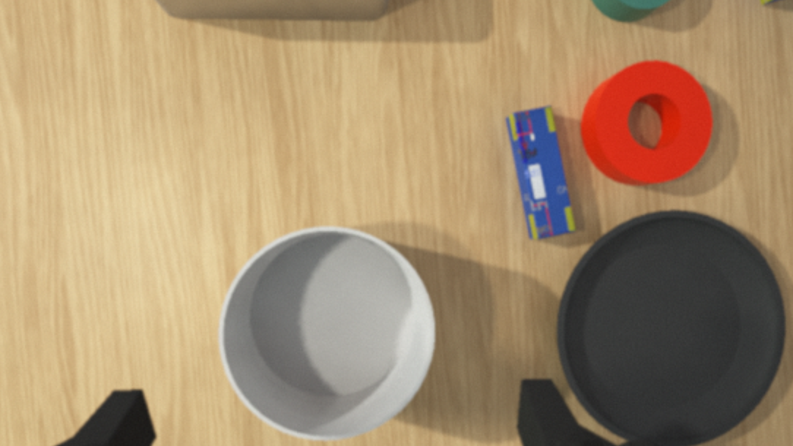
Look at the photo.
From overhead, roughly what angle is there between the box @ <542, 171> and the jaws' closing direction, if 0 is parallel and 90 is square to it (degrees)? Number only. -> 80
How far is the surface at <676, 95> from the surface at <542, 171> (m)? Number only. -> 0.089
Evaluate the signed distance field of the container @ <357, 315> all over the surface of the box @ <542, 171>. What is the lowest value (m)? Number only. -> 0.076
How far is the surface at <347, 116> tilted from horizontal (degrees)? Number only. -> 0
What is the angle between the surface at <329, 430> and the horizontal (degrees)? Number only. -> 87
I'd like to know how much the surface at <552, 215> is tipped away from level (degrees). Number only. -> 0
